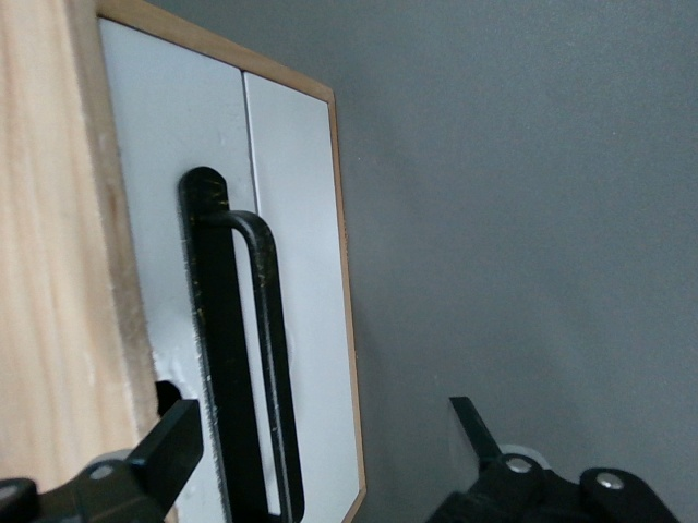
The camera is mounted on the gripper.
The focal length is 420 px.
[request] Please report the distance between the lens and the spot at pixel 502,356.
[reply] roughly 12.3 inches
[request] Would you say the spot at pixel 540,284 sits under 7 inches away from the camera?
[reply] no
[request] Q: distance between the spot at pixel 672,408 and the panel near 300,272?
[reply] roughly 10.2 inches
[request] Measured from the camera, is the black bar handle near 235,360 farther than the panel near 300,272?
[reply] no
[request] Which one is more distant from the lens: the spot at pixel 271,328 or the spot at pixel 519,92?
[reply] the spot at pixel 519,92
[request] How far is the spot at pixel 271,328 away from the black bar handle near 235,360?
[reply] roughly 1.3 inches
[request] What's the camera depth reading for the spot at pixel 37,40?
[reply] roughly 5.7 inches
